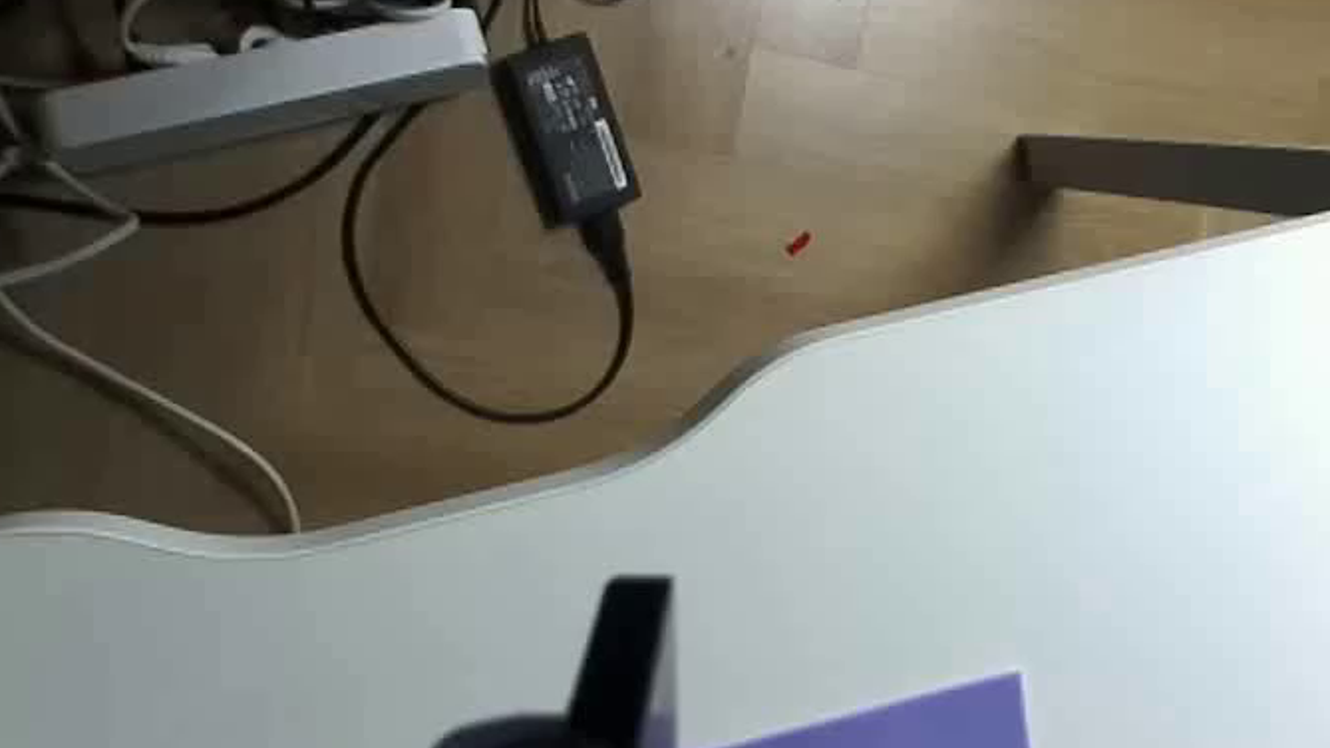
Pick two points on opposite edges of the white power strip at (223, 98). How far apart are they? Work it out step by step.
Actual span ≈ 29.3 cm
Edges: (45, 138), (484, 42)
Apparent span = √((484 − 45)² + (138 − 42)²) = 449 px
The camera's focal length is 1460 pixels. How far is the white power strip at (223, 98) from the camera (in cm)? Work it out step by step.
Depth = focal length × actual span / apparent span = 1460 × 29.3 / 449 = 95.3 cm
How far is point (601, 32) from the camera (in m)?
1.190
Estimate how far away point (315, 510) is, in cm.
121.4
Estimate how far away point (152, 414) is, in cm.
116.4
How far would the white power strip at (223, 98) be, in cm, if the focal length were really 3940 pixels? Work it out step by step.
Depth = focal length × actual span / apparent span = 3940 × 29.3 / 449 = 257.1 cm
